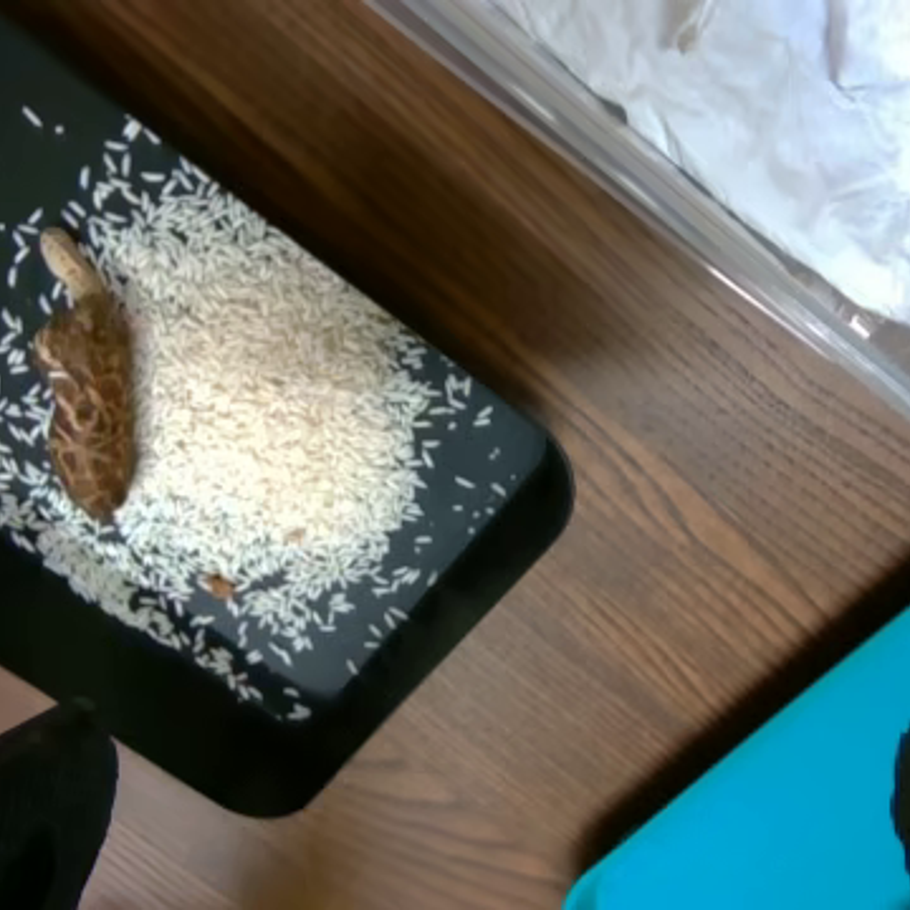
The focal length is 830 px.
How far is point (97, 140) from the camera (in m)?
0.248
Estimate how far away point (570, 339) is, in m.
0.261
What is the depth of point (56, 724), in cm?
8.5
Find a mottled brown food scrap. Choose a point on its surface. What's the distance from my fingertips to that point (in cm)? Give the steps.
Where the fingertips would meet: pixel (501, 748), depth: about 9.5 cm
Mottled brown food scrap: pixel (82, 342), depth: about 25.1 cm
Forward = object depth - fingertip depth = 25.1 - 9.5 = 15.6 cm
Right of the fingertips: about -13.0 cm
Down from the fingertips: about -6.9 cm
Straight-line distance = sqrt(forward^2 + right^2 + down^2) = sqrt(15.6^2 + (-13.0)^2 + (-6.9)^2) = 21.4 cm
